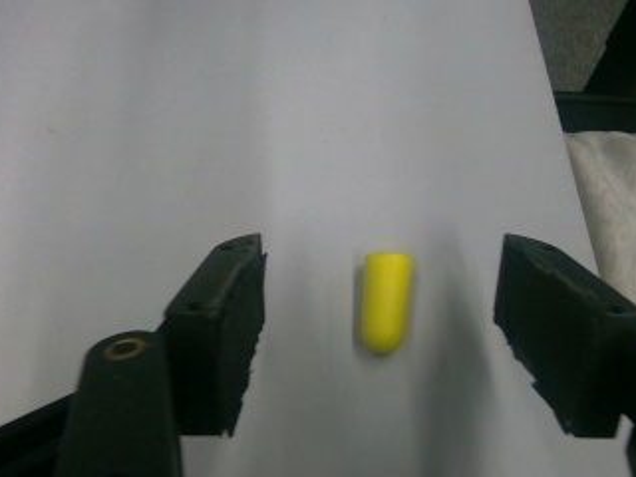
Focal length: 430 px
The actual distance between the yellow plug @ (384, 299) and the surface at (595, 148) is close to 182mm.
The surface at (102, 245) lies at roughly 125mm from the camera.
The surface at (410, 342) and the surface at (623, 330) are 58mm apart.
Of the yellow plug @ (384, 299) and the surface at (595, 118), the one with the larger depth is the surface at (595, 118).
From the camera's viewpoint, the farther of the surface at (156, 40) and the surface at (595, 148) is the surface at (595, 148).
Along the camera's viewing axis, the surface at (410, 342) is 115mm out.
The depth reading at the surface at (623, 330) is 63mm.
